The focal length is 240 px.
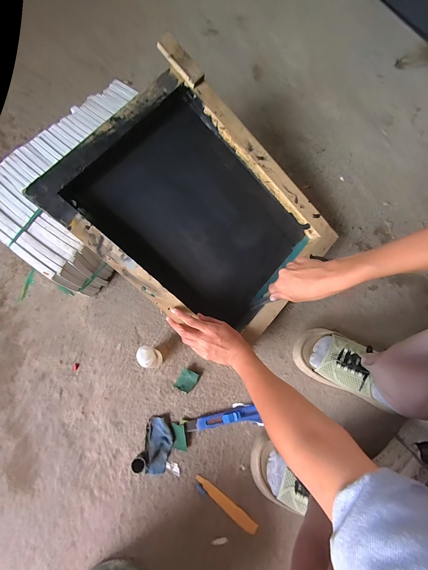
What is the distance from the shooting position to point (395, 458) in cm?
41.4

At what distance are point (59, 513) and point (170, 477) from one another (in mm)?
195

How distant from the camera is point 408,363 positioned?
350 millimetres

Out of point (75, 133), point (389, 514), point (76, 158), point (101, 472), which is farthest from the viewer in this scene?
point (75, 133)

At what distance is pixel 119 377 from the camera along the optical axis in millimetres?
502

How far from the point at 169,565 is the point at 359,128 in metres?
1.112

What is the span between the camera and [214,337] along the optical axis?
17.31 inches

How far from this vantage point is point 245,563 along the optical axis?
420 mm

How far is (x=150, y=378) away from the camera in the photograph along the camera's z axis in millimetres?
504

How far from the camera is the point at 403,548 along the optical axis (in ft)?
0.455

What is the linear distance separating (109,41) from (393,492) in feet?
4.130

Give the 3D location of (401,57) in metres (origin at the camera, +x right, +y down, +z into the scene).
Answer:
(0.642, -0.779, 0.836)

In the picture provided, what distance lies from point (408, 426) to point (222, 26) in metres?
1.258

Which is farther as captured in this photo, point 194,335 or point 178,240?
point 178,240

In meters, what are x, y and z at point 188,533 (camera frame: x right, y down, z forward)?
(-0.045, 0.436, 0.428)

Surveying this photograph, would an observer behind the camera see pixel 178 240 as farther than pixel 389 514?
Yes

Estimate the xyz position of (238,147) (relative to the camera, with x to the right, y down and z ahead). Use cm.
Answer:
(5.0, -27.8, 49.1)

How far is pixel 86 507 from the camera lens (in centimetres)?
43.1

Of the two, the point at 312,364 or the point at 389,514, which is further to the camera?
the point at 312,364

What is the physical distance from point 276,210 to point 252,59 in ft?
1.868

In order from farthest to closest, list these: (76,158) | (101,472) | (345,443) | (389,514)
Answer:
(101,472)
(76,158)
(345,443)
(389,514)

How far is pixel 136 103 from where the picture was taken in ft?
1.416

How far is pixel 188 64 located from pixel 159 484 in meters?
0.764
